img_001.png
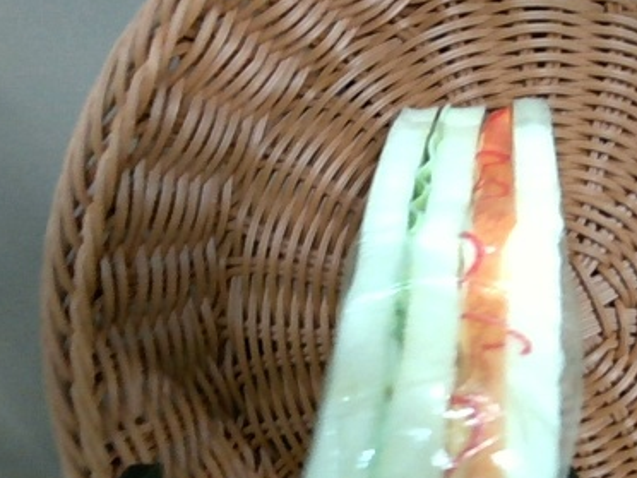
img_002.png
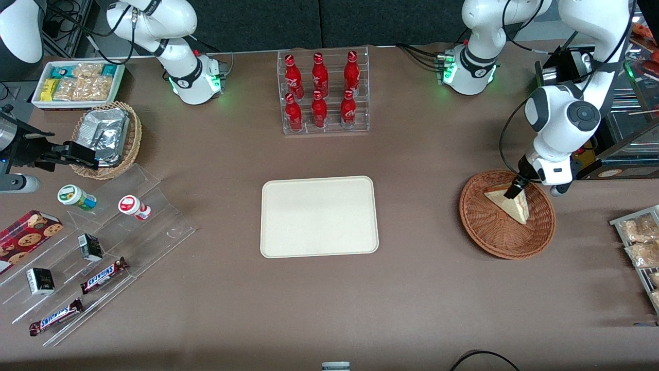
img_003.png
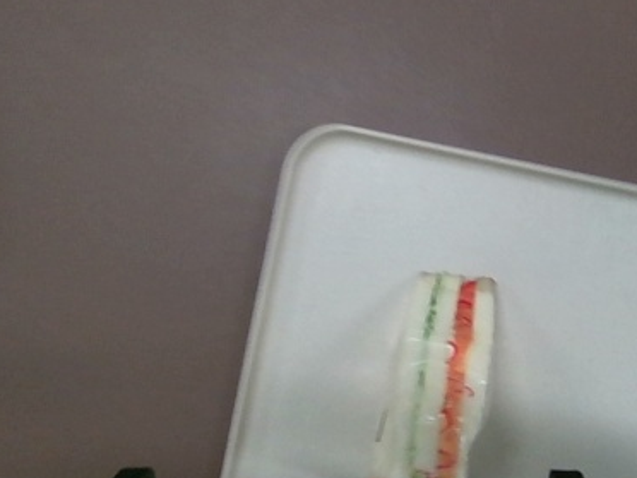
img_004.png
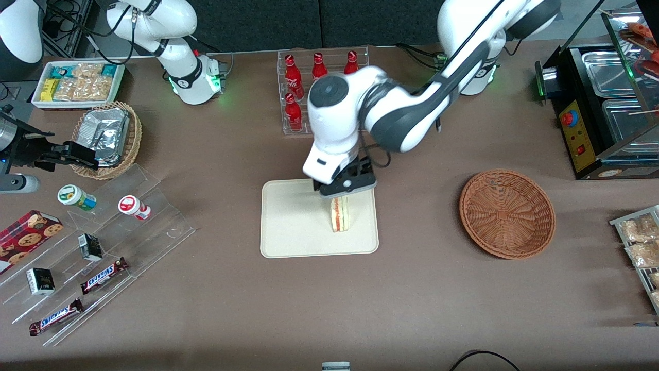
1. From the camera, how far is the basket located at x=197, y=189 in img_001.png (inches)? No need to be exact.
Roughly 8 inches
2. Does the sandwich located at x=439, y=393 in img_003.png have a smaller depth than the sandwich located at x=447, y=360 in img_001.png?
Nope
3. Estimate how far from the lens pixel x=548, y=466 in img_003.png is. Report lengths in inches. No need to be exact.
Roughly 15 inches
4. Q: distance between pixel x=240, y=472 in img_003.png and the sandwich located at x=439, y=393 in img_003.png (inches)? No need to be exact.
Roughly 6 inches
